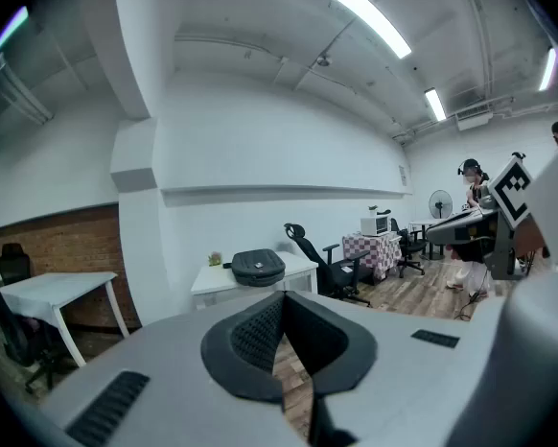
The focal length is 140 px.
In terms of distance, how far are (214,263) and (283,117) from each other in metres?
1.921

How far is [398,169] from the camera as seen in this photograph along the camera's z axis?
3.087 metres

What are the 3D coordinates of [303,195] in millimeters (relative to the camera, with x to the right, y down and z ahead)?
(329, -383, 1915)

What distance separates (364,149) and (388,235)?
1.779 meters

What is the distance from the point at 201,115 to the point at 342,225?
2.412 meters

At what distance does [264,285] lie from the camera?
733 mm

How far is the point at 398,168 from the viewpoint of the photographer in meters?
3.091

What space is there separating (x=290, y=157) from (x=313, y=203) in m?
0.698

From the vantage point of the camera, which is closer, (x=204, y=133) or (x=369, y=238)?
(x=204, y=133)

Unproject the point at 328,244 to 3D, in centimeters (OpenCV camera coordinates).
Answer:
(72.1, 30.6, 204.8)

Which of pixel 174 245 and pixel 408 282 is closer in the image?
pixel 174 245

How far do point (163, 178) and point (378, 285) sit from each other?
9.513 ft

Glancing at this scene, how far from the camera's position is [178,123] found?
1.152 m

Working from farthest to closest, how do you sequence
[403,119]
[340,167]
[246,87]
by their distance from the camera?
[403,119] → [340,167] → [246,87]

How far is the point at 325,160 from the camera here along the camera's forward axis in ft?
6.300

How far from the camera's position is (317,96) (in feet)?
6.513

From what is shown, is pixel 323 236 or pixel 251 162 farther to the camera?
pixel 323 236

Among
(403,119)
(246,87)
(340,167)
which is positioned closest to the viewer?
(246,87)

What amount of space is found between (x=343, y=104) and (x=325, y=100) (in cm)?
41.7

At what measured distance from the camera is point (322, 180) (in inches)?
73.82

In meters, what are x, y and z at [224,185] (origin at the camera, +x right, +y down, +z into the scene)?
(-0.537, -0.372, 1.364)

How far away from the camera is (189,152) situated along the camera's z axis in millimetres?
1215

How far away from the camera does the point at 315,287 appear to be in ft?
3.244
